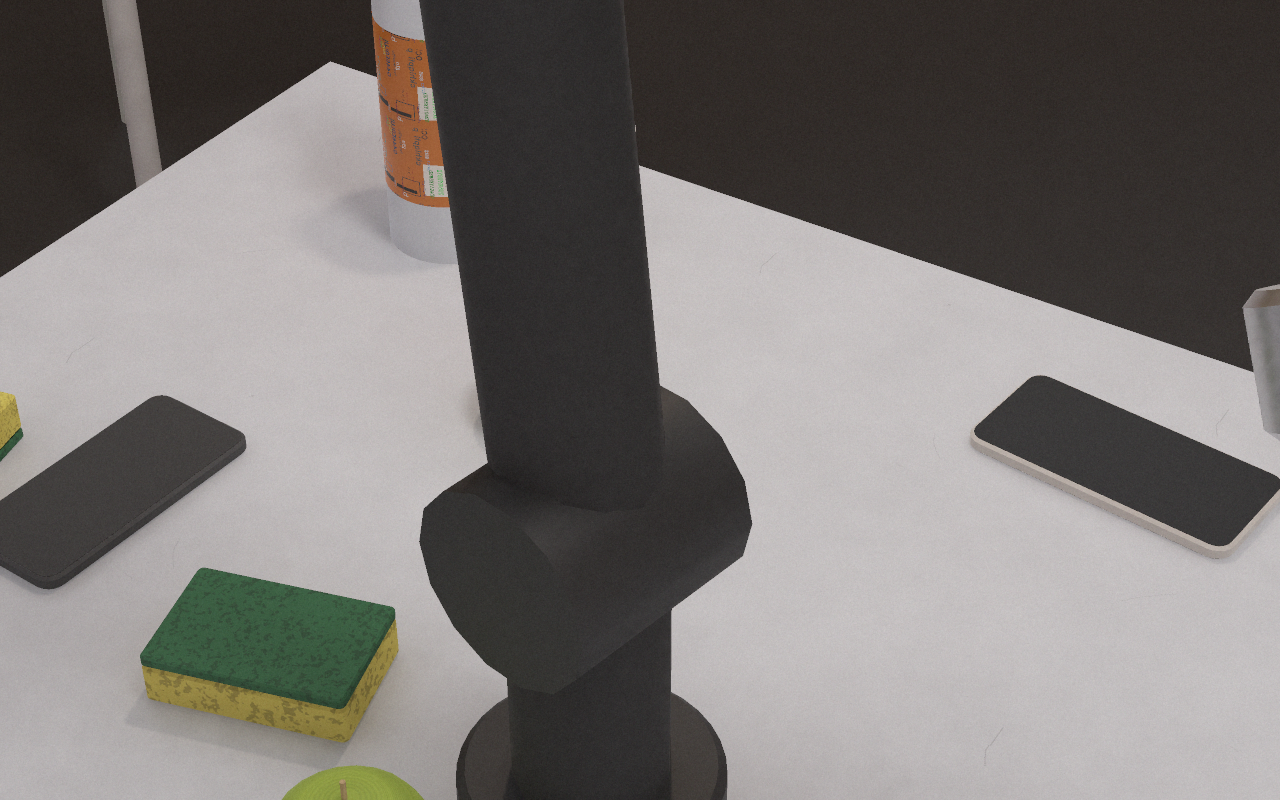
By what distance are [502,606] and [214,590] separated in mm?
253

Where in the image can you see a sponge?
[271, 654]

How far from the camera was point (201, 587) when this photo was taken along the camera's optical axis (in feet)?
3.531

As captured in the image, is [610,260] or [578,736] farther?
[578,736]

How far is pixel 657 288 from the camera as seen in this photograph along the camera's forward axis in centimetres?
132.4

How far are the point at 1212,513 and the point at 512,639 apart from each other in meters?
0.438

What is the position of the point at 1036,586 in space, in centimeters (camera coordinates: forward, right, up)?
(111.8, 19.7, -9.2)

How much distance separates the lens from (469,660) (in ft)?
3.534

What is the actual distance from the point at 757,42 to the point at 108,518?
5.948 feet

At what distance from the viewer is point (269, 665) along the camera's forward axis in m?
1.034

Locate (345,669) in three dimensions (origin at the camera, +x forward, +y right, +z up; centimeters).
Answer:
(103.2, -13.5, -12.3)

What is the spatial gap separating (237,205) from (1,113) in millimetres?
1421

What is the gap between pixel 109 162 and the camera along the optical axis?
2.612 m

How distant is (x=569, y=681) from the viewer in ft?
2.825

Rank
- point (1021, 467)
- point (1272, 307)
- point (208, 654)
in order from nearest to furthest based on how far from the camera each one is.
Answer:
point (1272, 307), point (208, 654), point (1021, 467)

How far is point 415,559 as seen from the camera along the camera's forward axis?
3.723 ft

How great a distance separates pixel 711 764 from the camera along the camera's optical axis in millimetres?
976

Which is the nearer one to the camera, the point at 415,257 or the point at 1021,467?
the point at 1021,467
